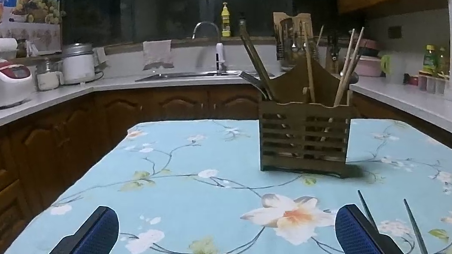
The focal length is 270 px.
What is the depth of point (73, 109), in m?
1.261
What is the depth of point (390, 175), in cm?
37.5
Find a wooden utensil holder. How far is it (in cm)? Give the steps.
Position in the image: (300, 137)
Endpoints: (259, 136), (348, 141)
Size in the image = sqrt((348 - 259)^2 + (141 - 136)^2) = 89 px
Physical size ≈ 14.2 cm
Distance = focal length * physical size / size in the image = 270 * 14.2 / 89 = 43.1 cm
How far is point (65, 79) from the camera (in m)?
1.614
